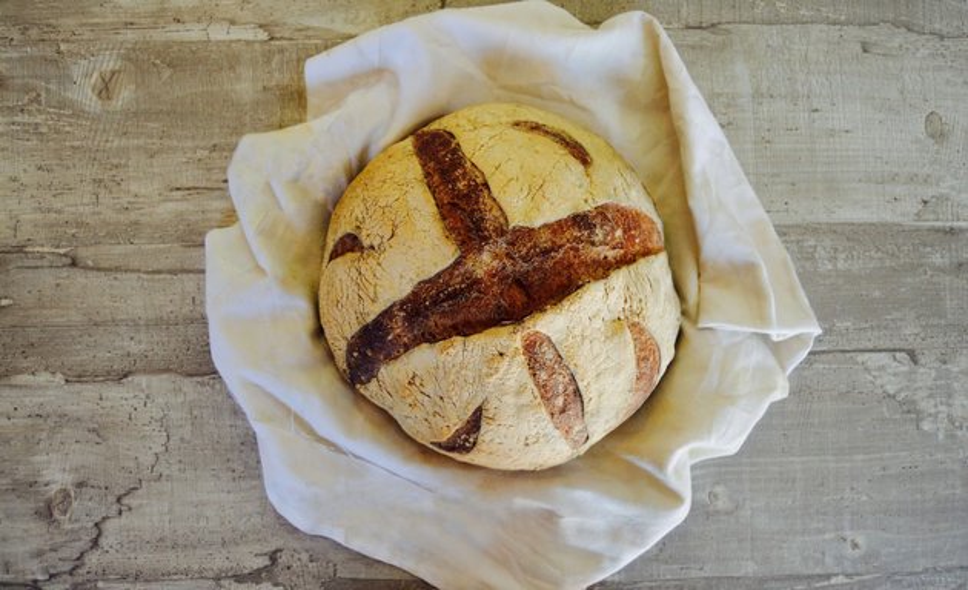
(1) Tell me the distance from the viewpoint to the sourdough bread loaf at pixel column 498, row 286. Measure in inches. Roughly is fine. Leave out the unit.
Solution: 29
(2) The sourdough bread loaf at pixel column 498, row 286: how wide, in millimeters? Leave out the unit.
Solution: 220
